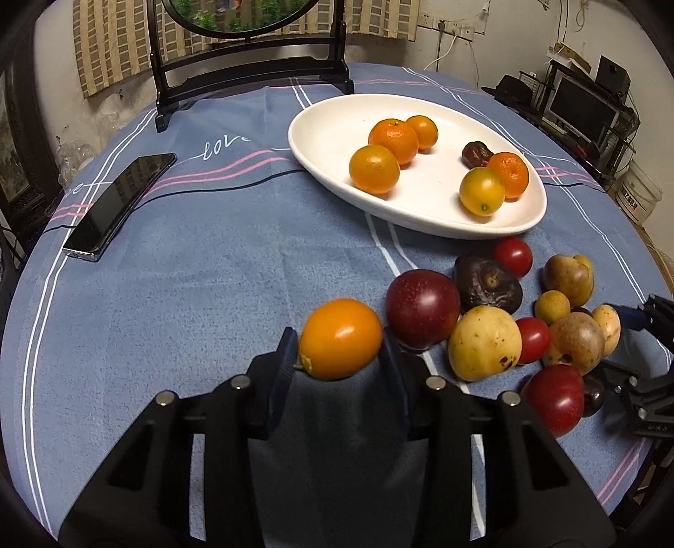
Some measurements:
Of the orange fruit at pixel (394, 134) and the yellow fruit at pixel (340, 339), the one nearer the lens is the yellow fruit.
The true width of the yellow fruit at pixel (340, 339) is 1.4 inches.
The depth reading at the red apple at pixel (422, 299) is 4.3 inches.
